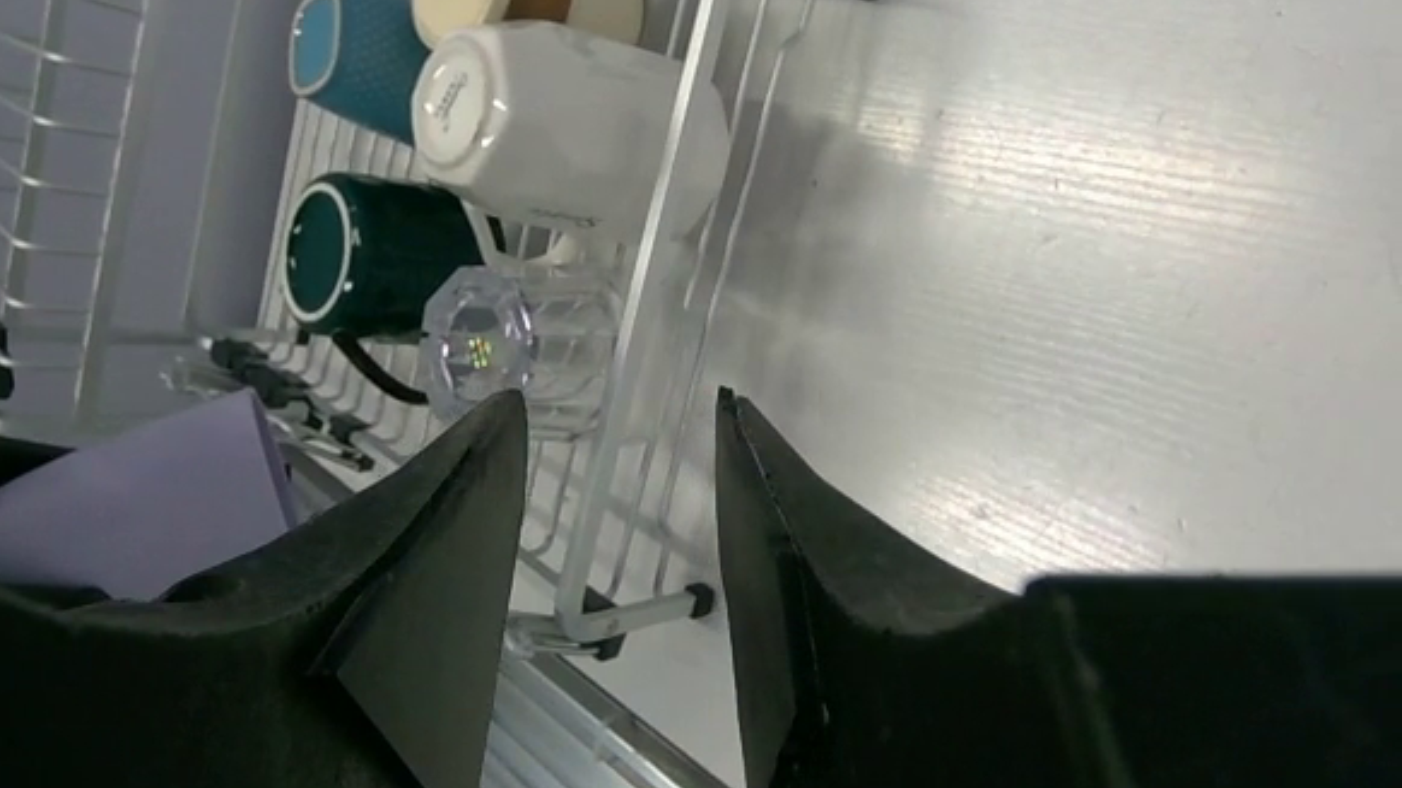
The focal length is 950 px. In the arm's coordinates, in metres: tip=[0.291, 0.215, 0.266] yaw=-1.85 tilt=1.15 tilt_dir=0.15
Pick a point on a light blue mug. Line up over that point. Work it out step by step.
Light blue mug: at (355, 49)
Spot straight below the gripper: (1130, 408)
Gap right in the image ≈ -0.274 m
Gap up in the image ≈ 0.160 m
Image right, in the arm's axes = (cos(yaw), sin(yaw)) = (cos(-1.85), sin(-1.85)) = (-0.276, -0.961)
Image up, in the arm's axes = (-sin(yaw), cos(yaw)) = (0.961, -0.276)
Move = gap right × image right + gap up × image up = -0.274 × (-0.276, -0.961) + 0.160 × (0.961, -0.276) = (0.229, 0.219) m
Goal = tip + move = (0.291, 0.215) + (0.229, 0.219) = (0.520, 0.434) m
Distance to move = √(0.229² + 0.219²) = 0.317 m
Already lined up (within 0.02 m)? 0.317 ≥ 0.02, so no
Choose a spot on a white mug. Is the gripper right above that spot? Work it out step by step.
White mug: at (538, 116)
Spot straight below the gripper: (1130, 408)
Gap right in the image ≈ -0.146 m
Gap up in the image ≈ 0.102 m
Image right, in the arm's axes = (cos(yaw), sin(yaw)) = (cos(-1.85), sin(-1.85)) = (-0.276, -0.961)
Image up, in the arm's axes = (-sin(yaw), cos(yaw)) = (0.961, -0.276)
Move = gap right × image right + gap up × image up = -0.146 × (-0.276, -0.961) + 0.102 × (0.961, -0.276) = (0.138, 0.112) m
Goal = tip + move = (0.291, 0.215) + (0.138, 0.112) = (0.429, 0.327) m
Distance to move = √(0.138² + 0.112²) = 0.178 m
Lined up (within 0.02 m)? 0.178 ≥ 0.02, so no
